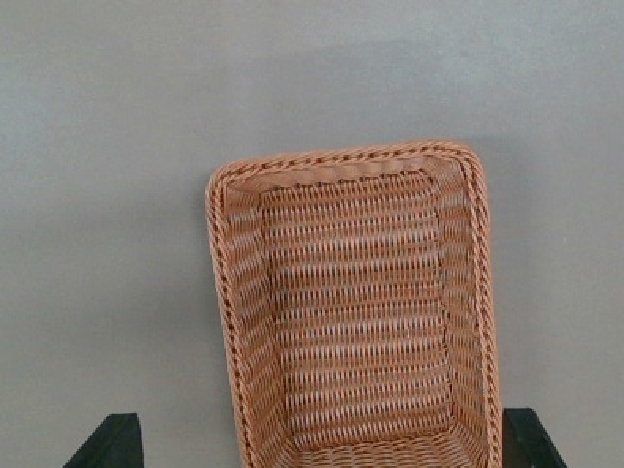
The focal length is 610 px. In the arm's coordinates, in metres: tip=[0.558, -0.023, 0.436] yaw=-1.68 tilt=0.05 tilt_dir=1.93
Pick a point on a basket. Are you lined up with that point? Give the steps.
Basket: at (351, 252)
Spot straight below the gripper: (366, 200)
Gap right in the picture ~ -0.015 m
Gap up in the picture ~ -0.050 m
Picture right, in the arm's axes = (cos(yaw), sin(yaw)) = (cos(-1.68), sin(-1.68)) = (-0.109, -0.994)
Picture up, in the arm's axes = (-sin(yaw), cos(yaw)) = (0.994, -0.109)
Move = gap right * picture right + gap up * picture up = -0.015 * (-0.109, -0.994) + (-0.050) * (0.994, -0.109) = (-0.048, 0.020) m
Goal = tip + move = (0.558, -0.023) + (-0.048, 0.020) = (0.510, -0.003) m
Length of the move = sqrt((-0.048)**2 + 0.020**2) = 0.052 m
Lined up (within 0.02 m)? 0.052 >= 0.02, so no
